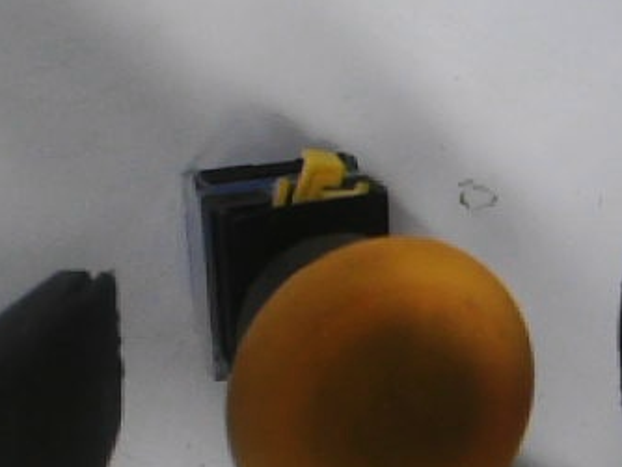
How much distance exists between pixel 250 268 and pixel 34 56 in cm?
5.4

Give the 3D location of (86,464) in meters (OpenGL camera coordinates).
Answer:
(-0.026, -0.027, -0.115)

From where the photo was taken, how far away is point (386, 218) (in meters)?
0.160

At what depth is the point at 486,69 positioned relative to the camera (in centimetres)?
18.3

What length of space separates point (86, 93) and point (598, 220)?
0.111m

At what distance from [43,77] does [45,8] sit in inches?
0.47

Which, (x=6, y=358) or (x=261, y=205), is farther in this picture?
(x=261, y=205)

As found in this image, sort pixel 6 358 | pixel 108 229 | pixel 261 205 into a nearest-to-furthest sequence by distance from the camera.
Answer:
pixel 6 358 < pixel 261 205 < pixel 108 229

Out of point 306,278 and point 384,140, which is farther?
point 384,140

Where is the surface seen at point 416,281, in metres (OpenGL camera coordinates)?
(0.012, -0.006, -0.108)

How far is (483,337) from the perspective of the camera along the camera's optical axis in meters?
0.110

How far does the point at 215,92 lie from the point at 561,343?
9.6 cm

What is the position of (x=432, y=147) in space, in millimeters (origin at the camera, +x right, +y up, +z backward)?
(25, 17, -185)

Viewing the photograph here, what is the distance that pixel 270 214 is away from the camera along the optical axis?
148 millimetres

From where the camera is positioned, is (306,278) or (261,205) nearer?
(306,278)

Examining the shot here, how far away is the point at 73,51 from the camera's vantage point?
161 millimetres

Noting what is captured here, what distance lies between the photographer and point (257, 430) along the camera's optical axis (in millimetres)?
107

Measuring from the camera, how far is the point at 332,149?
0.179 m

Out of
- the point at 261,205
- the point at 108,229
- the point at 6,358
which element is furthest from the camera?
the point at 108,229

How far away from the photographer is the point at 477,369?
0.362 ft

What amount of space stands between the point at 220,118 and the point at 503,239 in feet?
0.218

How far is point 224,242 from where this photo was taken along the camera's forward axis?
5.81 inches
